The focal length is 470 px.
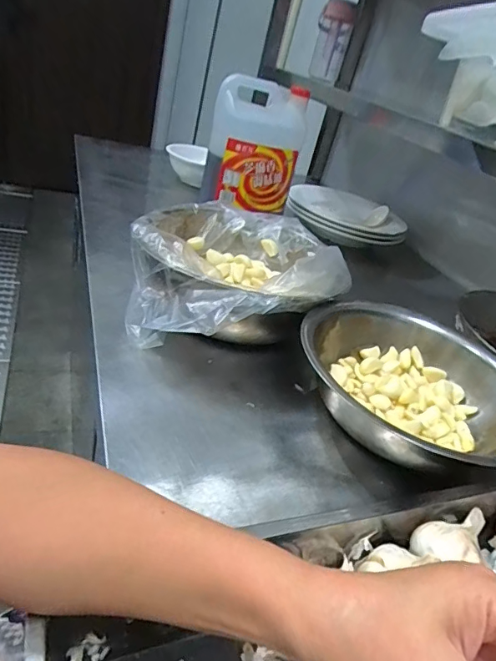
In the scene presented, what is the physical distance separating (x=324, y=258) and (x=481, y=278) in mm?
864

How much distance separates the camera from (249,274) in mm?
676

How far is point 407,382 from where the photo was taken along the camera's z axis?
24.11 inches

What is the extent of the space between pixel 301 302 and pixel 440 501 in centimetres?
26.0

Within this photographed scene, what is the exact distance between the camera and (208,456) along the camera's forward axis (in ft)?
1.534

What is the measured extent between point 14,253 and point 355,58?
1.922 metres

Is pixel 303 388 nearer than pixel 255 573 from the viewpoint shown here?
No

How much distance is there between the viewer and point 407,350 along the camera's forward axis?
2.125ft

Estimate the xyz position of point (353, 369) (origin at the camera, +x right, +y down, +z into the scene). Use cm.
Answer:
(13.6, 5.0, 60.5)

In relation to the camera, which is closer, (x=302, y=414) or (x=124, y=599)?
(x=124, y=599)

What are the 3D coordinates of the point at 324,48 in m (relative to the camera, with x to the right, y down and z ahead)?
(0.202, -0.745, 1.244)

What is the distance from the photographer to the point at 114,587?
242mm

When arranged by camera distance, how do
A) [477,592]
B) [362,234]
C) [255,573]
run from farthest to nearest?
[362,234], [255,573], [477,592]

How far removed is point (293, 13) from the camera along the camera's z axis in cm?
182.1

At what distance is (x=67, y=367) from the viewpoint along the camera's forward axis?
72.53 inches

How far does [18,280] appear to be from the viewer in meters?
2.364

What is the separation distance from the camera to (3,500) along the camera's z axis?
254mm

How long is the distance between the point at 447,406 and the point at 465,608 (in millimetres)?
415

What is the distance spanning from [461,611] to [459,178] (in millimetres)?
1240

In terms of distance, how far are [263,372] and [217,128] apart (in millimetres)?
561

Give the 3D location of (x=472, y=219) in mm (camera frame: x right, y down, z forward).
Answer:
(607, -302, 1274)

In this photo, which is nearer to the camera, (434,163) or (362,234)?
(362,234)

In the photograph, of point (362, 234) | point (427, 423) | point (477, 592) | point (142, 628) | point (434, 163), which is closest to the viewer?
point (477, 592)
